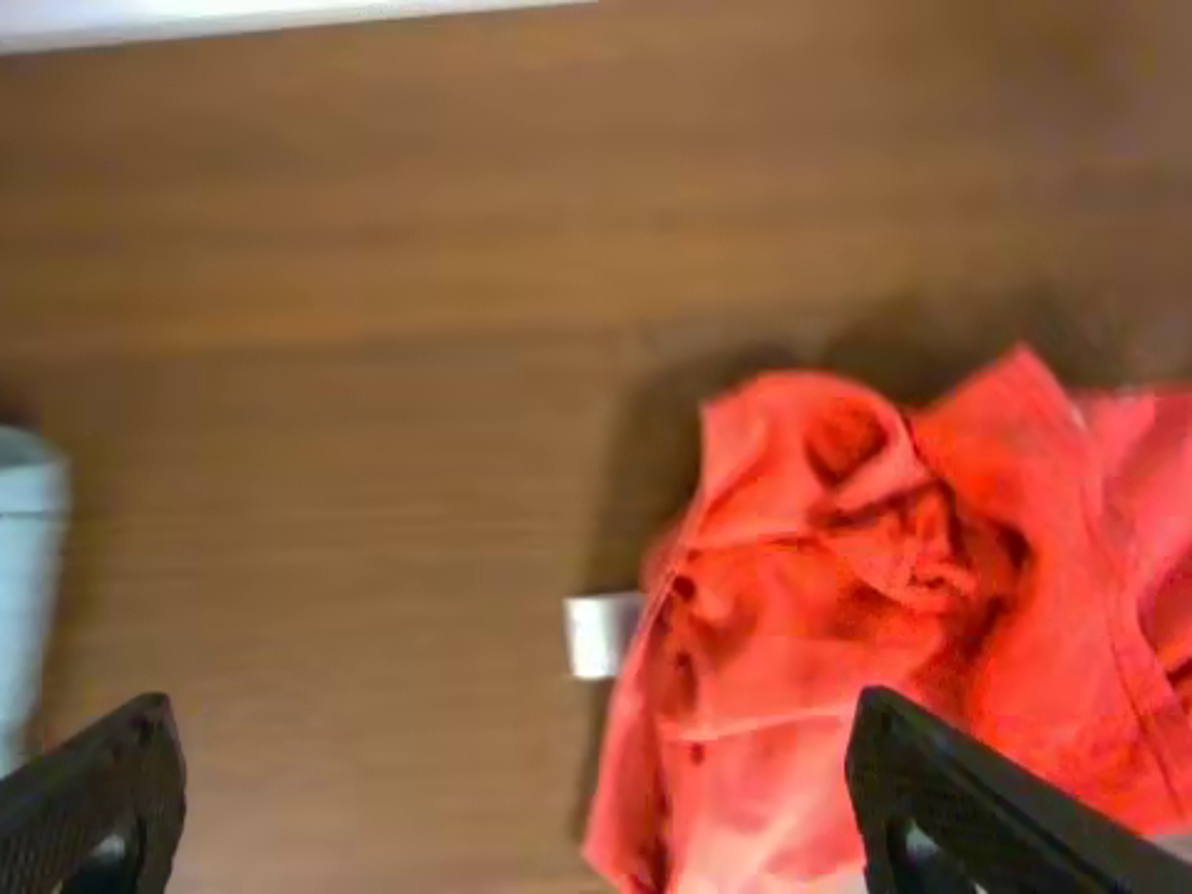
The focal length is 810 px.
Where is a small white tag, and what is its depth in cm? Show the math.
Position in the image: (604, 612)
Endpoints: (604, 594), (604, 676)
Apparent size = 676 - 594 = 82 px
Actual size ≈ 3.5 cm
Depth = focal length × actual size / apparent size = 810 × 3.5 / 82 = 34.6 cm
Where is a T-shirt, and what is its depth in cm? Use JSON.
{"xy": [1019, 550], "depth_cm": 31.6}
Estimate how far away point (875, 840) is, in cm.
8.9
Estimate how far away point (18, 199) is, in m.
0.367
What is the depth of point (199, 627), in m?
0.354
